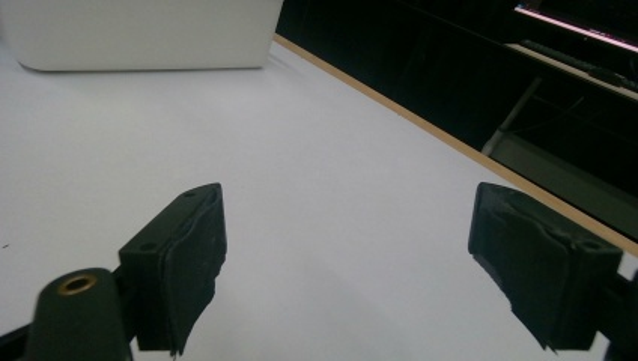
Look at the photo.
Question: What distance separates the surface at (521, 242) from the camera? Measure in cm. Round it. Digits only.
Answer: 8

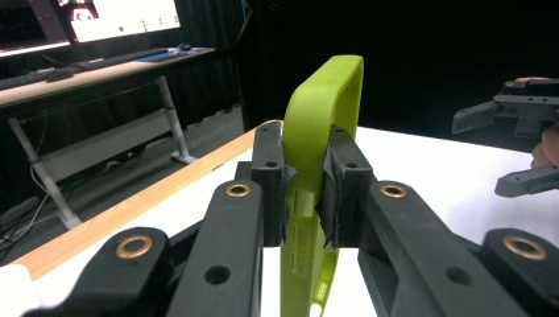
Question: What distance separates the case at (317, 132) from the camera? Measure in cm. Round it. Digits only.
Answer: 10

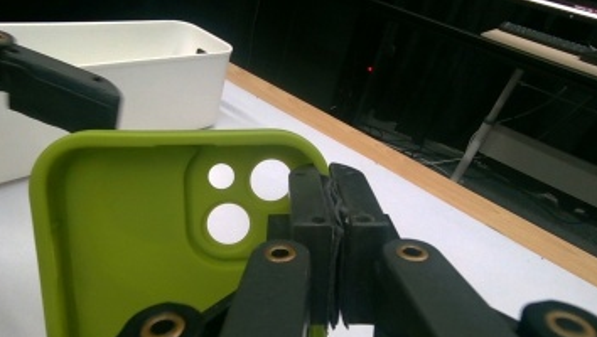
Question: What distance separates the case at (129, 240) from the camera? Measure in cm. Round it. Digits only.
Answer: 9

